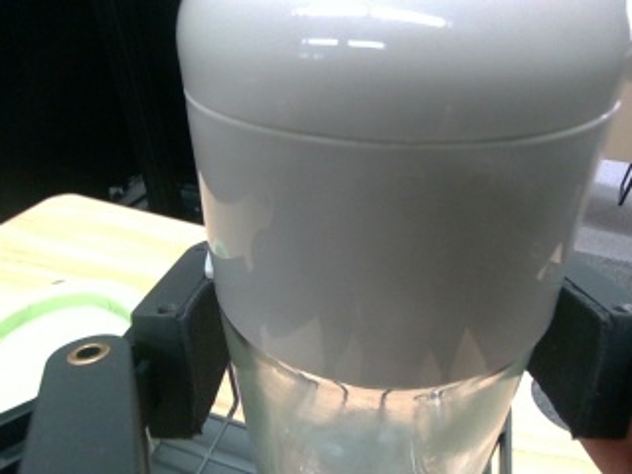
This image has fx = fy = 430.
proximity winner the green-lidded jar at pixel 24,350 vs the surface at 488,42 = the surface at 488,42
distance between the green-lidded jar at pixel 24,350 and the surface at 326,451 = 0.164 m
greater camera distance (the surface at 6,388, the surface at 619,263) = the surface at 619,263
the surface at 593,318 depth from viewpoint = 0.069 m
